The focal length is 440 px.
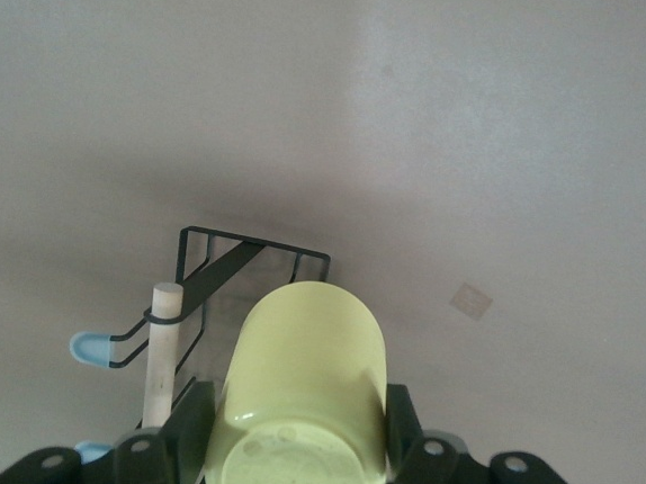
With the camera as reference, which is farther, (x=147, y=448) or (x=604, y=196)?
(x=604, y=196)

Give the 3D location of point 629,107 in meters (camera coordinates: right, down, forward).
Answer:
(0.229, -0.101, 0.319)

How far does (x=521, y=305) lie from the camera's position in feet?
1.181

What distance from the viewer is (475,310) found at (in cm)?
36.6

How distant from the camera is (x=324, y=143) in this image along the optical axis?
354 millimetres

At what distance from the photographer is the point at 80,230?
39.8 cm

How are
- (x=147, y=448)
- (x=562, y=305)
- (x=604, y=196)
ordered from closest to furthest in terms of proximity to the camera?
(x=147, y=448), (x=604, y=196), (x=562, y=305)

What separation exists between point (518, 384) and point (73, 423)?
43.6 centimetres

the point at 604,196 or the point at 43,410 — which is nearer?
the point at 604,196

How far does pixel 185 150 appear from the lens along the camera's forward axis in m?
0.370

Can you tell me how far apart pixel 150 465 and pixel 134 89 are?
1.104 ft

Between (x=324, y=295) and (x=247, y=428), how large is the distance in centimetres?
8.0

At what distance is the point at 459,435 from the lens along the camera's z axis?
392 mm

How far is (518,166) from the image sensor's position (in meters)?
0.338

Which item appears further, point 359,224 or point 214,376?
point 214,376

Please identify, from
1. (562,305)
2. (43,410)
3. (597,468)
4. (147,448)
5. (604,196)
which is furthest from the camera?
(43,410)

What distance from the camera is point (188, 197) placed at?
378 millimetres

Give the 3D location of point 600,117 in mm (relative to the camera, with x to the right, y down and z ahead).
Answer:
(210, -94, 323)

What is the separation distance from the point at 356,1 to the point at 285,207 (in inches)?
6.62

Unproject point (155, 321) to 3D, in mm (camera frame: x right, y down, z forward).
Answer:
(-79, 37, 206)

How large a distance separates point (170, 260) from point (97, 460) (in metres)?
0.291

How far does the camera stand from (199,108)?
0.361m

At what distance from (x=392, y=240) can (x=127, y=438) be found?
275mm
